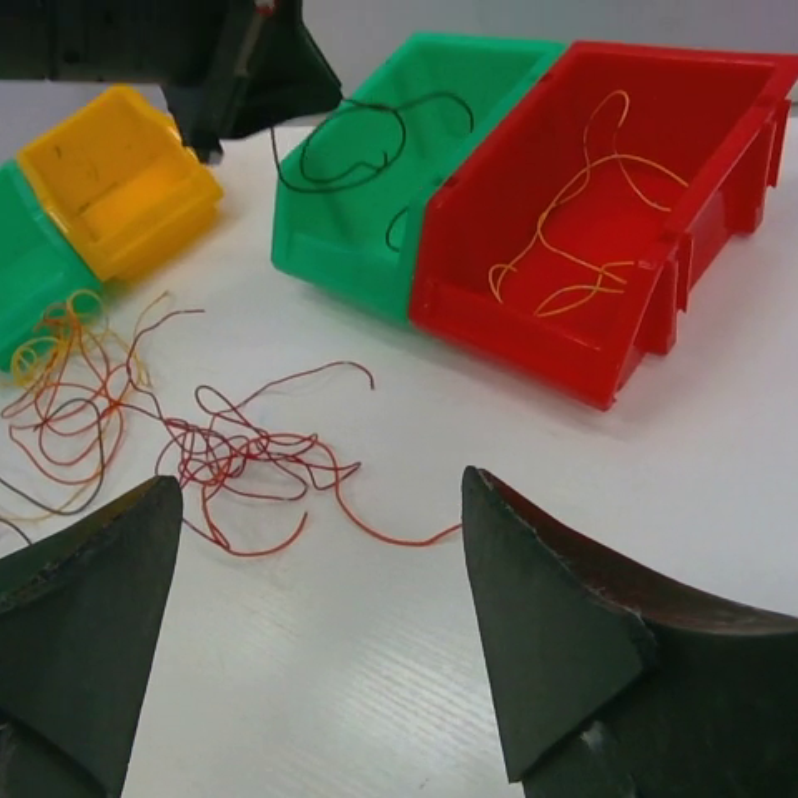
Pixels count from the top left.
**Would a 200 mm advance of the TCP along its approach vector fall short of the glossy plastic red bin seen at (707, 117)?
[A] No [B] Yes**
[B]

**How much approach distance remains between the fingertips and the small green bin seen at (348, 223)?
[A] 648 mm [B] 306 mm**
[B]

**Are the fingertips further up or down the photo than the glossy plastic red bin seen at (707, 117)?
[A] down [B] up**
[A]

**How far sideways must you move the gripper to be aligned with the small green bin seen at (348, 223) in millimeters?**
11 mm right

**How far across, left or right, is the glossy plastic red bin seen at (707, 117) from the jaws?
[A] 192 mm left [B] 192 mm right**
[B]

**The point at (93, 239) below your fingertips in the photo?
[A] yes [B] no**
[B]

